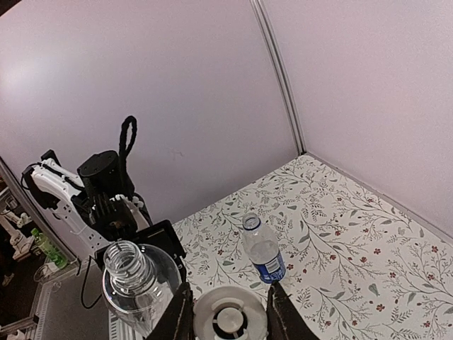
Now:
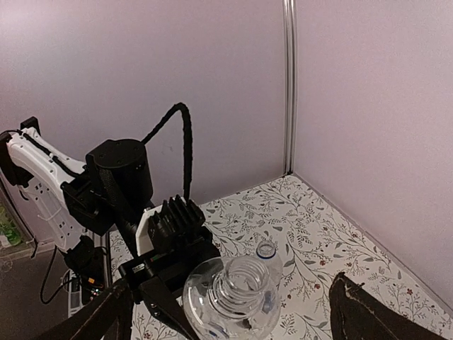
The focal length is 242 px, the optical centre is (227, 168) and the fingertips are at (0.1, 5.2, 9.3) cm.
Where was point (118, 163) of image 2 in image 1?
[94, 171]
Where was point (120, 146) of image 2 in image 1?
[100, 158]
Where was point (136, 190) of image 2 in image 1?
[115, 190]
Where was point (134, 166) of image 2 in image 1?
[107, 171]
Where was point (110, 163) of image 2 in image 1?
[89, 172]
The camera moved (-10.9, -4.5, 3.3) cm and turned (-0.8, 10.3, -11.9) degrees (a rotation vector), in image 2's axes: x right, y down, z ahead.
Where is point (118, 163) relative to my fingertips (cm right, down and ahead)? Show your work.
In image 1: (94, 171)
Lens distortion: too large to triangulate
Estimated depth ≈ 21.5 cm
Right of the camera ≈ -10.4 cm
Down from the camera ≈ -0.4 cm
From the fingertips = (right, down, depth) − fingertips = (-10.4, -0.4, 21.5) − (0.1, 5.2, 9.3) = (-10.5, -5.6, 12.2) cm
Would the fingertips close on that exact spot? no
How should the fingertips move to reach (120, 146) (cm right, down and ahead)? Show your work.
In image 1: (100, 158)
Lens distortion: too large to triangulate
Estimated depth ≈ 24.1 cm
Right of the camera ≈ -11.4 cm
Down from the camera ≈ -2.3 cm
From the fingertips = (right, down, depth) − fingertips = (-11.4, -2.3, 24.1) − (0.1, 5.2, 9.3) = (-11.5, -7.5, 14.8) cm
Would the fingertips close on that exact spot? no
